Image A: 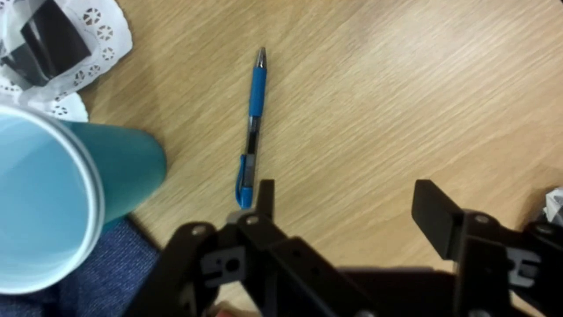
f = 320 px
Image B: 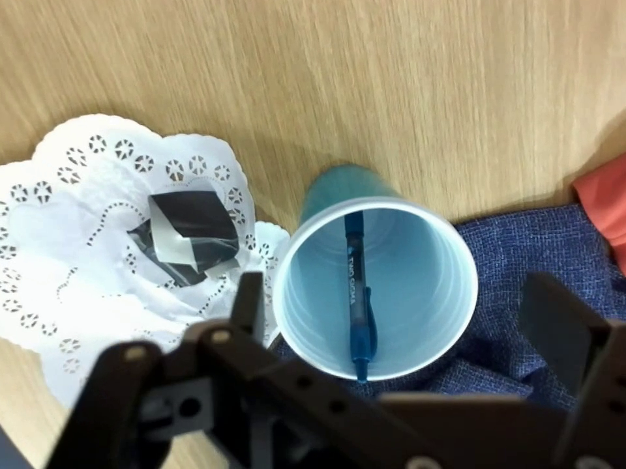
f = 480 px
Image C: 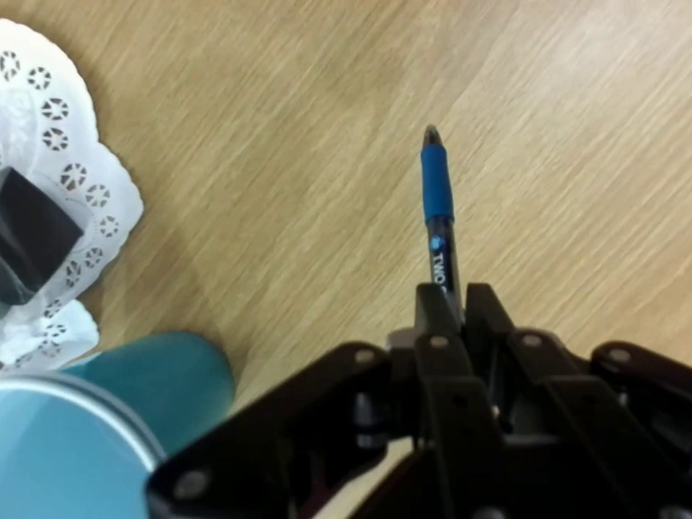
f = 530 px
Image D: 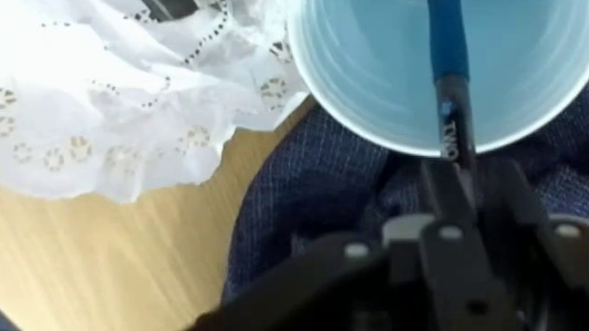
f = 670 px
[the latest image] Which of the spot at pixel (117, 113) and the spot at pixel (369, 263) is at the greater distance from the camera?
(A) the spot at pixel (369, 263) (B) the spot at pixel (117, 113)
B
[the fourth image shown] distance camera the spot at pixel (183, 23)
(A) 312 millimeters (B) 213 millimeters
A
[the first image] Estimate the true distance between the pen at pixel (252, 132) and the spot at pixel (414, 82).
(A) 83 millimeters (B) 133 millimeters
B
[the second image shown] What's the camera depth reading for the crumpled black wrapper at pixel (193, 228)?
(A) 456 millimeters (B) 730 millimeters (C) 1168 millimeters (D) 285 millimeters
D
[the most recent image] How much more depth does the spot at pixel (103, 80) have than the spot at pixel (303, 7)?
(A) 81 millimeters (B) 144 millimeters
B
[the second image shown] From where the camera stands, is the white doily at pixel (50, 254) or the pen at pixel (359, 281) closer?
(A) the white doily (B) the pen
B
